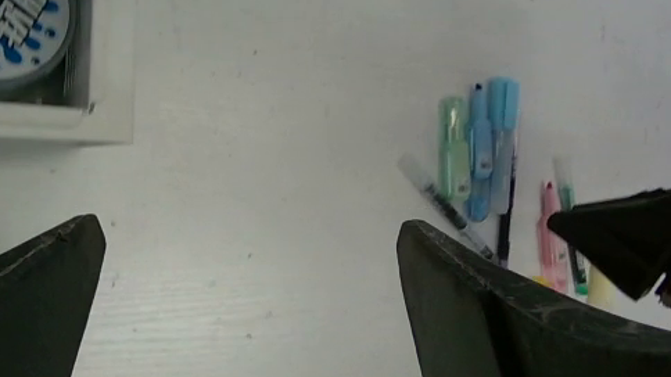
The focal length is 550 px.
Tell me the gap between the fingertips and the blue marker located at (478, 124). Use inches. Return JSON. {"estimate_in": 14.2}
